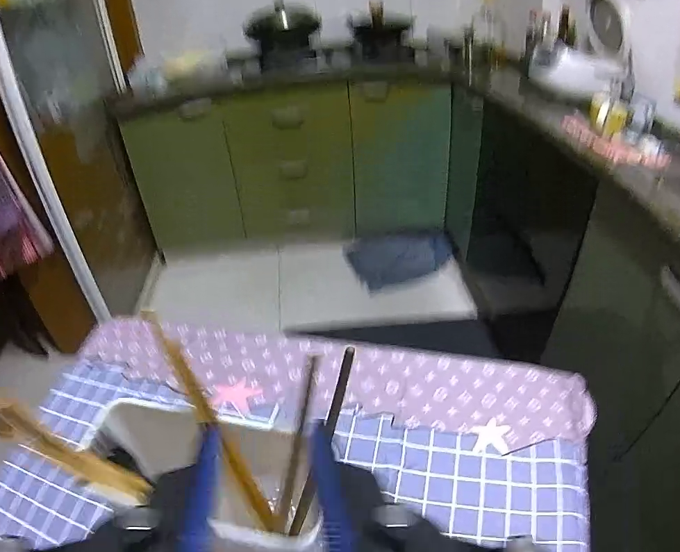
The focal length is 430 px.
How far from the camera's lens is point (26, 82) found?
0.88 m

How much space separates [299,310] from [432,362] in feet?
4.00

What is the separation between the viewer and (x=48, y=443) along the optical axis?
170mm

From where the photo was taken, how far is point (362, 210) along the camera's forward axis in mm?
1851

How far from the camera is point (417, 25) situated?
1842 mm

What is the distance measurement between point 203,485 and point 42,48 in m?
1.44

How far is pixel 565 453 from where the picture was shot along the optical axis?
1.177 ft

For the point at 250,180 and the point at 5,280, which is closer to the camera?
the point at 5,280

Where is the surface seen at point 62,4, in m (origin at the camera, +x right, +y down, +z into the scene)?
(-0.877, -1.003, 1.033)

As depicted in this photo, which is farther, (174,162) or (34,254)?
(174,162)

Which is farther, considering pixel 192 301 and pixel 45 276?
pixel 192 301

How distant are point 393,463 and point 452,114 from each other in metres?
1.53

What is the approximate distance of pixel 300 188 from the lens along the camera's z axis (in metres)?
1.75

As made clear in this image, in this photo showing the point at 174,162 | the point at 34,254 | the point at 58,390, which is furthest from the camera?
the point at 174,162

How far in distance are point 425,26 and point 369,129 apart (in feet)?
2.58

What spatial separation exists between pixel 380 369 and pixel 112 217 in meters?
1.35

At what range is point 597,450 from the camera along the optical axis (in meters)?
0.80

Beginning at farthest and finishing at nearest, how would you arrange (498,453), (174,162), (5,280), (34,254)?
(174,162) → (5,280) → (34,254) → (498,453)

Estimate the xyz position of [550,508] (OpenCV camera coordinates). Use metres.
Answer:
(0.204, 0.198, 0.316)

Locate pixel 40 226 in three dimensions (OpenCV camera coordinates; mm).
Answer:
(-896, -183, 1071)

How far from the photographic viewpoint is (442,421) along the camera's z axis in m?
0.40

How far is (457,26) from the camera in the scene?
1.85 metres

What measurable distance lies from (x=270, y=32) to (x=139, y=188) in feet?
2.77
